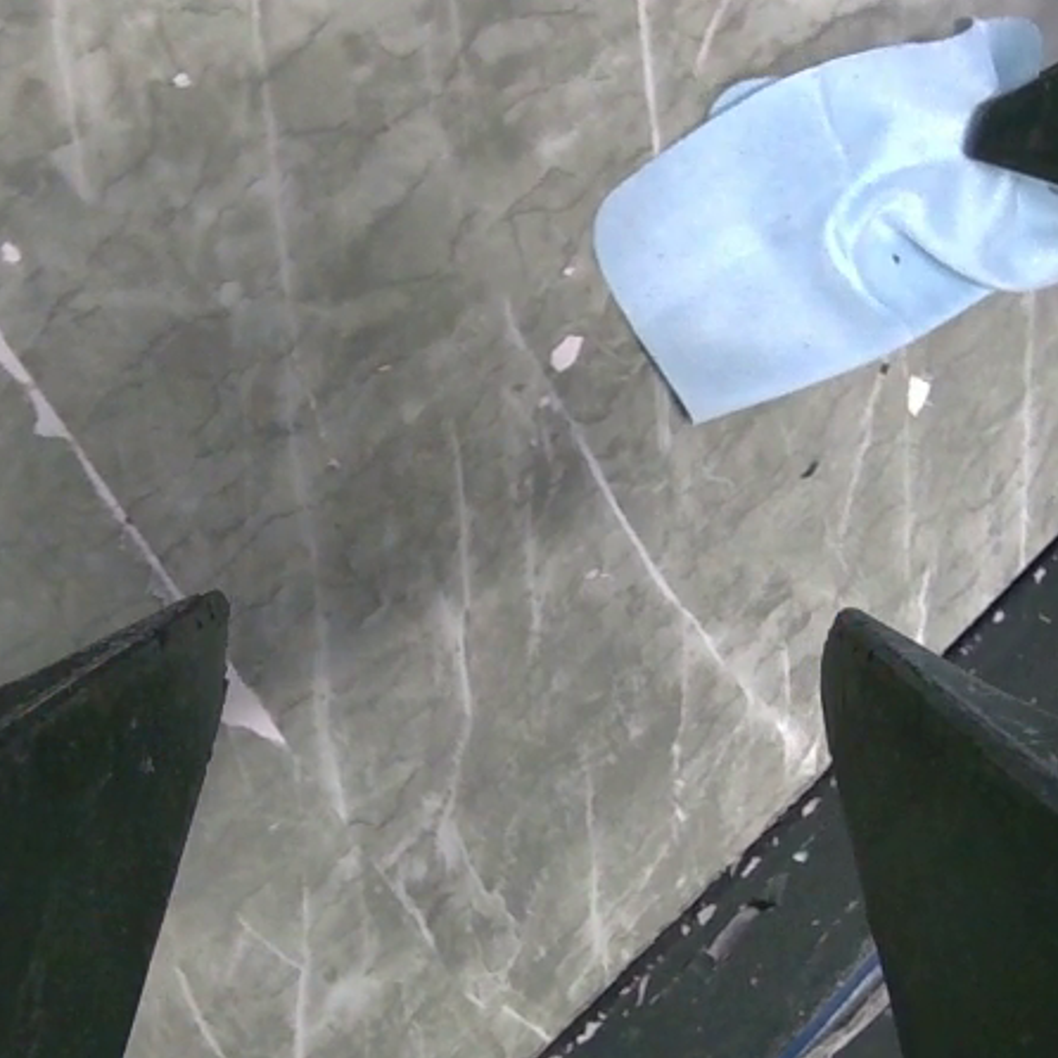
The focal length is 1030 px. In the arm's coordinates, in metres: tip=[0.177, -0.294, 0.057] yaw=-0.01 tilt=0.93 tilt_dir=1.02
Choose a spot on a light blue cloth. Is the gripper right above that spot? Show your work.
Light blue cloth: pixel (812, 233)
Going straight down, the gripper lands at: (386, 569)
Error right in the picture ~ 0.099 m
Error up in the picture ~ 0.067 m
Picture right, in the arm's axes = (cos(yaw), sin(yaw)) = (cos(-0.01), sin(-0.01)) = (1.000, -0.010)
Picture up, in the arm's axes = (-sin(yaw), cos(yaw)) = (0.010, 1.000)
Move = error right * picture right + error up * picture up = 0.099 * (1.000, -0.010) + 0.067 * (0.010, 1.000) = (0.100, 0.066) m
New position = tip + move = (0.177, -0.294) + (0.100, 0.066) = (0.277, -0.228) m
Distance to move = sqrt(0.100**2 + 0.066**2) = 0.120 m
Lined up (within 0.02 m)? 0.120 >= 0.02, so no
